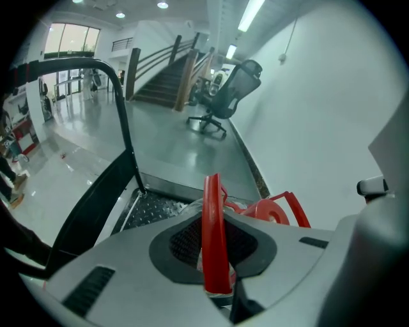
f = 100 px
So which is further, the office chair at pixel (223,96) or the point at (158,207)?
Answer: The office chair at pixel (223,96).
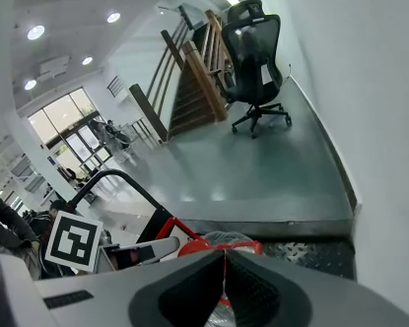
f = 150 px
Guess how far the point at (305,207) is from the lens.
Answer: Roughly 51.9 cm.
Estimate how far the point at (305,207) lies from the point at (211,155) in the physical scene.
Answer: Roughly 102.6 cm.
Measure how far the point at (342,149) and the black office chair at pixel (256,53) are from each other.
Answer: Roughly 85.7 cm.
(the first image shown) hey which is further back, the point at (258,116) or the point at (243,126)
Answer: The point at (243,126).
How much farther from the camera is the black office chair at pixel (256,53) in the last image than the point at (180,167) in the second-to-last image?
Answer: 24.0 cm.
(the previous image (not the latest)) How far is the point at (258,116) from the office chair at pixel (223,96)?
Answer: Roughly 45.4 cm.
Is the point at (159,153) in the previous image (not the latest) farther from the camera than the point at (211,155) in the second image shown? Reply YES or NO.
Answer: NO.
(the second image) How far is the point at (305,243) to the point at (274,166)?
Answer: Roughly 51.0 cm.
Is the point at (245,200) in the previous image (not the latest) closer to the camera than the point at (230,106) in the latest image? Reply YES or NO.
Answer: YES.
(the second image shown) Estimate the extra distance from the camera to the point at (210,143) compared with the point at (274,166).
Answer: Roughly 80.3 cm.
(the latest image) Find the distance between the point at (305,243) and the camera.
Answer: Roughly 47.9 cm.
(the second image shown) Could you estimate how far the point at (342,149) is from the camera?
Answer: Roughly 51.1 cm.
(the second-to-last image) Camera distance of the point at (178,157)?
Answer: Roughly 79.6 cm.
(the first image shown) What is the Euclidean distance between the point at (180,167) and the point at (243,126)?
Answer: Roughly 112.3 cm.
